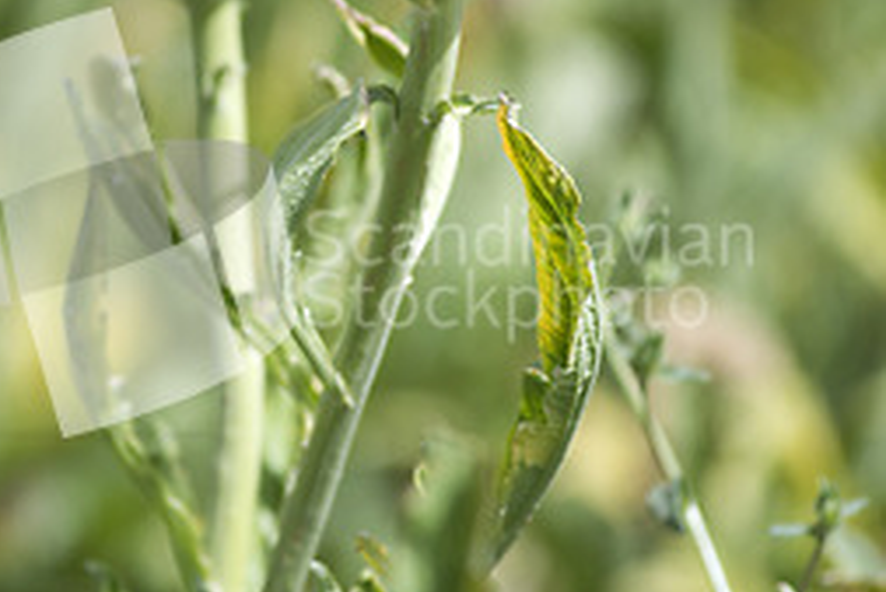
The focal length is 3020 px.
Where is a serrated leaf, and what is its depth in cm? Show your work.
Pixel: (555, 338)
Endpoints: (499, 558), (509, 106)
Apparent size = √((509 − 499)² + (558 − 106)²) = 452 px
Actual size ≈ 10.0 cm
Distance from the camera = focal length × actual size / apparent size = 3020 × 10.0 / 452 = 66.8 cm
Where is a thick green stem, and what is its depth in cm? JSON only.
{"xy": [372, 299], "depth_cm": 69.8}
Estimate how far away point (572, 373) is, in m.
0.665
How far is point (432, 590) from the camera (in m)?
0.613
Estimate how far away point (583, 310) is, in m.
0.664
